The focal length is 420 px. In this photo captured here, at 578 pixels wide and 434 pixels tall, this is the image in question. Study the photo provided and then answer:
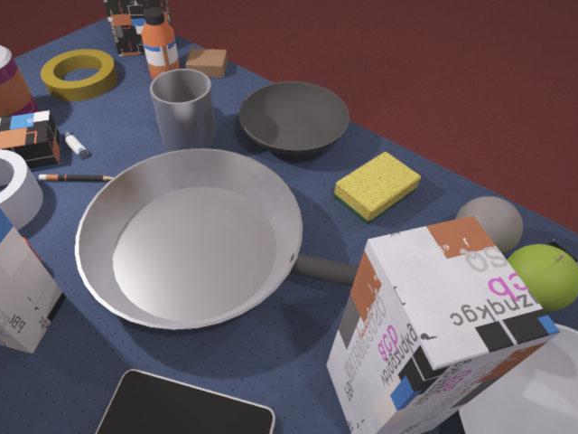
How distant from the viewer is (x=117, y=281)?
1.461 feet

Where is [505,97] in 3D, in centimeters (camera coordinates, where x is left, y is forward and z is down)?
(-85.7, 174.2, -47.7)

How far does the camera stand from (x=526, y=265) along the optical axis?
0.428 m

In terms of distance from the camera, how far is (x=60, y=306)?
0.427 metres

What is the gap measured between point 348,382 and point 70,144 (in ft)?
1.554

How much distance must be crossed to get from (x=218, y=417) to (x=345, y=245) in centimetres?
23.1

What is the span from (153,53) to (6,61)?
20.6 cm

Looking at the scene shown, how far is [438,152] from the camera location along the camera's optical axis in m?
1.518

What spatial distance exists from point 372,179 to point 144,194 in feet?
0.927

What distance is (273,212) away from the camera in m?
0.504

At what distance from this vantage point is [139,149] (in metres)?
0.582

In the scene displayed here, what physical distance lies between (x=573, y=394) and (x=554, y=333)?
0.245 meters

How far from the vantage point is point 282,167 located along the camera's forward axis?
57.2cm

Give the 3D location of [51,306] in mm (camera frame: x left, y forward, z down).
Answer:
(239, 412, 91)

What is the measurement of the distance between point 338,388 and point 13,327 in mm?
295

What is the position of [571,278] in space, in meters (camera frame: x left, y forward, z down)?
(-0.264, 0.415, 0.058)

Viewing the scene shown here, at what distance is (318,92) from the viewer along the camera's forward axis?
63.2 centimetres

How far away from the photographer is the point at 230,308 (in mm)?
433
